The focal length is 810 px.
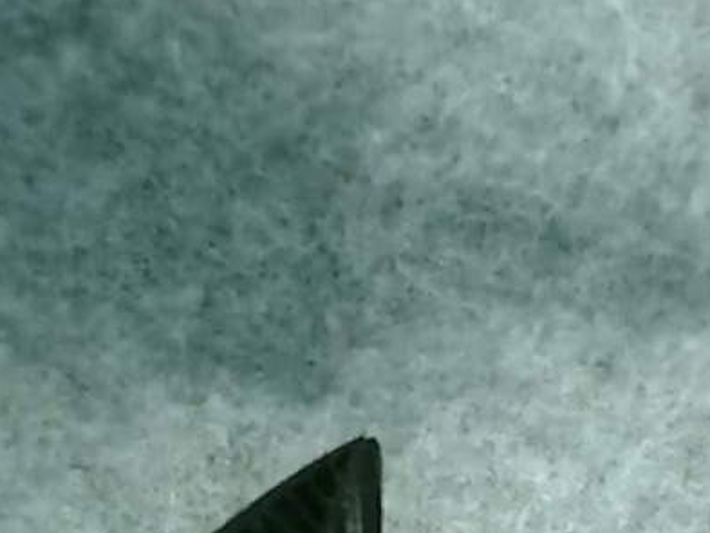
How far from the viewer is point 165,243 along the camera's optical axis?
12.9cm

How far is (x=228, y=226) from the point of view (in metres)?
0.127

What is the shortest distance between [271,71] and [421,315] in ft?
0.138

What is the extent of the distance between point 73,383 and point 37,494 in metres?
0.021

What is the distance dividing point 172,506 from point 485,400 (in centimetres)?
5.6

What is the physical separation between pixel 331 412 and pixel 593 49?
6.9 centimetres

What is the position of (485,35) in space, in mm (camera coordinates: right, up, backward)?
(18, 33, -116)

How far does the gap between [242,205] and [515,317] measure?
0.045 metres

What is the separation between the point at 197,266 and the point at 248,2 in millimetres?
39

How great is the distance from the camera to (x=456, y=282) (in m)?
0.125

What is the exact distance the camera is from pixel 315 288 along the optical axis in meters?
0.128

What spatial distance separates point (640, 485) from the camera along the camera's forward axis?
130 millimetres

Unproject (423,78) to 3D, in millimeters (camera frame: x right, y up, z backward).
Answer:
(10, 27, -118)

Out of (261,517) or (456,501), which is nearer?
(261,517)

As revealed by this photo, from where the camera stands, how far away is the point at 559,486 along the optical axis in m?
0.132

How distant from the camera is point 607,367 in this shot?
126 millimetres

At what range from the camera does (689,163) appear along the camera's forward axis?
0.117 m

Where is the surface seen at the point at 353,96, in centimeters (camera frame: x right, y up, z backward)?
(0.0, 2.4, -12.0)

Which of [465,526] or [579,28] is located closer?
[579,28]

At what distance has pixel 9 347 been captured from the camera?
0.445 ft
